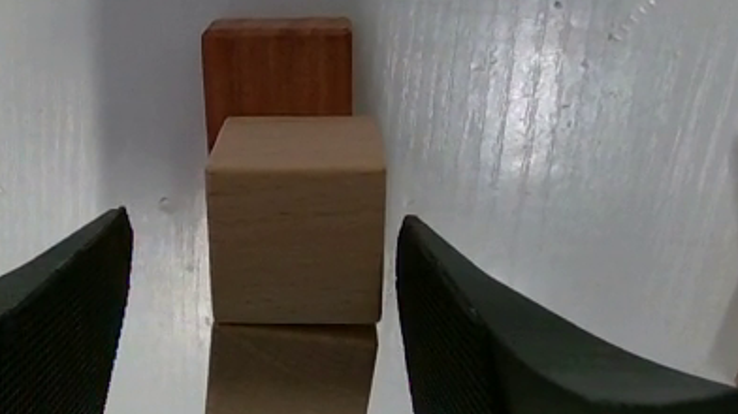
### A scanner reads this picture one horizontal line at a time, beginning with the bottom line. Which of the dark brown block at (268, 66) or the plain tan cube at (294, 181) does it reach first?
a) the plain tan cube
b) the dark brown block
a) the plain tan cube

### A caption banner slides in from one edge of the photo. From which edge, bottom or top, must it come to cover the dark brown block at (268, 66) before the plain tan cube at (294, 181)?
a) top
b) bottom
a) top

